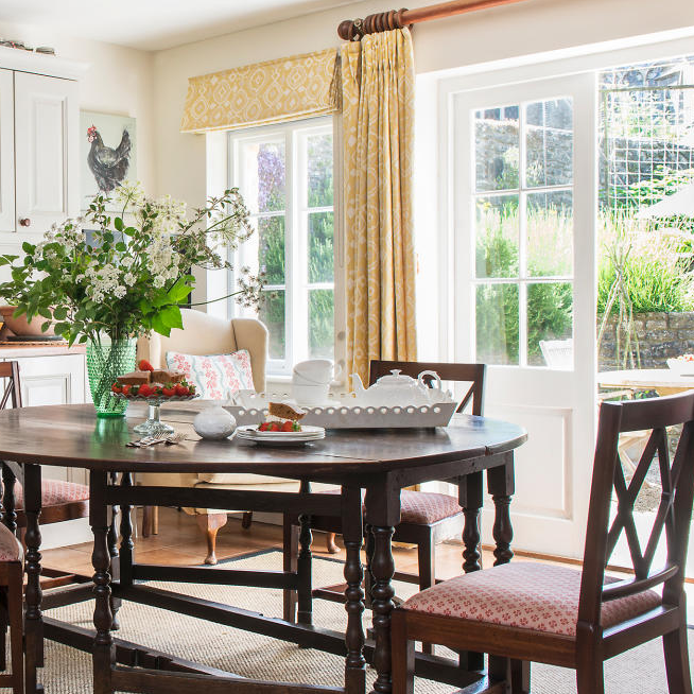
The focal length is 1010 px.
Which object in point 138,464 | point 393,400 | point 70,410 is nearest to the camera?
point 138,464

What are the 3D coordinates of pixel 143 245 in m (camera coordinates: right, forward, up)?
(-0.56, 2.78, 0.28)

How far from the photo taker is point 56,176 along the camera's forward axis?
4969 millimetres

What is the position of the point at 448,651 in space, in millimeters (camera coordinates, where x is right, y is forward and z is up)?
(316, 3204, -953)

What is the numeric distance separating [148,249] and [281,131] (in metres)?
2.74

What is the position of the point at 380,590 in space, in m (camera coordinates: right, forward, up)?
(0.07, 2.17, -0.52)

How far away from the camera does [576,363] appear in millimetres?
4371

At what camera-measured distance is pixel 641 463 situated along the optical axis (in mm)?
2088

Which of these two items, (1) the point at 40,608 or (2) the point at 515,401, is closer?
(1) the point at 40,608

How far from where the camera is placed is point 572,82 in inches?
172

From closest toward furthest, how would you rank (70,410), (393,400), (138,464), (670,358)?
(138,464)
(393,400)
(70,410)
(670,358)

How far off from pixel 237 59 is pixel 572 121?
1.93 metres

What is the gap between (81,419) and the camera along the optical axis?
295 cm

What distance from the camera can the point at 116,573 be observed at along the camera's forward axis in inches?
132

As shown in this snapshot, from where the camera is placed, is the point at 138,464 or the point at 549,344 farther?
the point at 549,344

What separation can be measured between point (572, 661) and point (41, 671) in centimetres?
161

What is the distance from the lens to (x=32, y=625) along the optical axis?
258 centimetres

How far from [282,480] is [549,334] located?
4.36 ft

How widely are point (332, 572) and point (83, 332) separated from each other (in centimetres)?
173

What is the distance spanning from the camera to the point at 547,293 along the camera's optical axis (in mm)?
4478

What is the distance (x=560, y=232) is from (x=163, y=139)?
8.21 ft

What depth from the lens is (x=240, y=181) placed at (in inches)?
222
